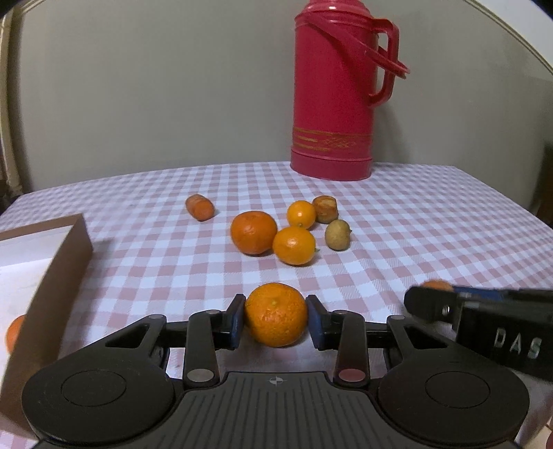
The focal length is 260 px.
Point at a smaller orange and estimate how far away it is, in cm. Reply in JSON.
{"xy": [300, 214], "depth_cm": 25.9}
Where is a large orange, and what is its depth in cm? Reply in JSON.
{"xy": [275, 309], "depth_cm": 13.1}
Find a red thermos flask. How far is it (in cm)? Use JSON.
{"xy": [338, 53], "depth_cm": 29.9}
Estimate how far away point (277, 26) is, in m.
0.377
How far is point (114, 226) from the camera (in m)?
0.278
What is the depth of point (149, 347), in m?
0.071
